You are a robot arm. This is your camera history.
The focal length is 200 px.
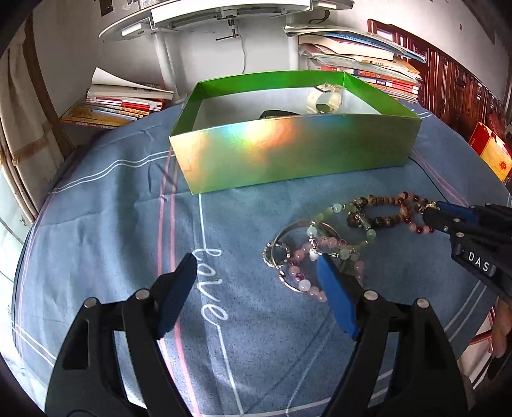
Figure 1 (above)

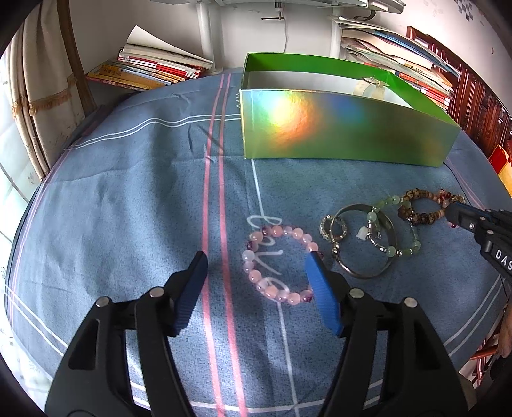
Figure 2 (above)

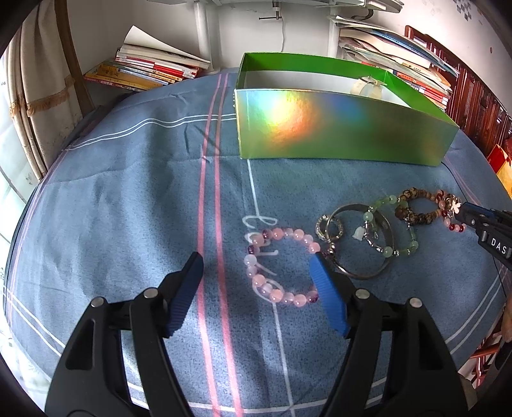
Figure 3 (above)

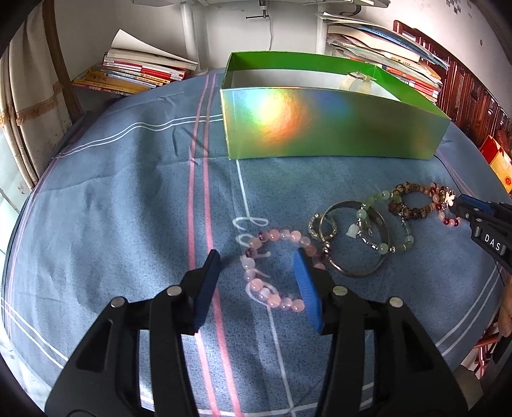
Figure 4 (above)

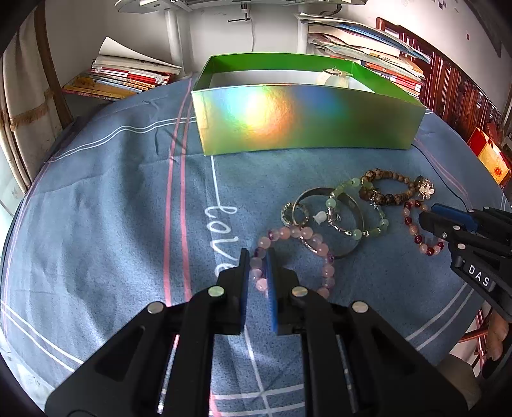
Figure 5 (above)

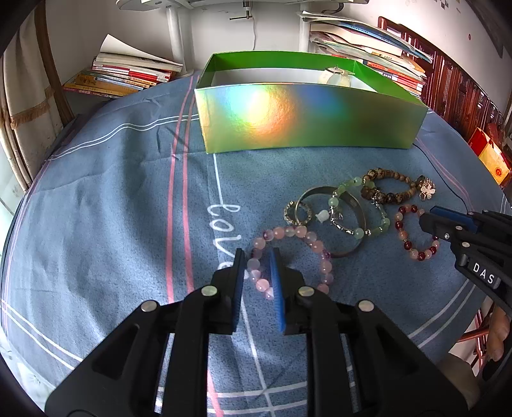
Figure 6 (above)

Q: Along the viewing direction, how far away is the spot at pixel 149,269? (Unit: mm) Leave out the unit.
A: 122
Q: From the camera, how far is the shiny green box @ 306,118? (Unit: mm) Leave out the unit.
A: 172
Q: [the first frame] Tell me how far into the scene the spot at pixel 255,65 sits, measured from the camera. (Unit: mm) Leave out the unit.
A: 489
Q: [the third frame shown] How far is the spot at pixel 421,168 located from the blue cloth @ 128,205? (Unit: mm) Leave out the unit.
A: 340
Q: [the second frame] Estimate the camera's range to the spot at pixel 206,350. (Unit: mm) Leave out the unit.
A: 93
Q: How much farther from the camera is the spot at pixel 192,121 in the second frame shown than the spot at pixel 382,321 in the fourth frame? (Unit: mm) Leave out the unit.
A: 196
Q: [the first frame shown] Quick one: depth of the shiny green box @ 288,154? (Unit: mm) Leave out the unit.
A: 179
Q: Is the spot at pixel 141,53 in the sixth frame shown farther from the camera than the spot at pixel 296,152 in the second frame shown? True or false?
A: true
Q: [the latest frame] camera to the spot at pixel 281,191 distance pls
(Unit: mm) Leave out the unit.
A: 167
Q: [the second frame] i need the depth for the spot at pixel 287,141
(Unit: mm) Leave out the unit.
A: 174
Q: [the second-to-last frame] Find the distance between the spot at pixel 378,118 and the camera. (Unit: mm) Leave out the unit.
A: 171
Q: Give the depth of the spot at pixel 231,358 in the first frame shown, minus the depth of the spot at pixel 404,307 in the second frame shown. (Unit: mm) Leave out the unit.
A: 47
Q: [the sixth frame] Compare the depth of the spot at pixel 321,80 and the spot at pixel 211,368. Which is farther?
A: spot at pixel 321,80
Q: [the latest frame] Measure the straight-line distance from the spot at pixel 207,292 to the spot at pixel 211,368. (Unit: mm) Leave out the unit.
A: 61
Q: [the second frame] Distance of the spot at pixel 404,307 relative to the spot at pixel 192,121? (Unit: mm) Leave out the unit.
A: 295
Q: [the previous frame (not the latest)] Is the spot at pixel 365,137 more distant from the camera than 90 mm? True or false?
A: true
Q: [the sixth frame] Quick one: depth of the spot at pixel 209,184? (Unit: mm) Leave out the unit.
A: 175
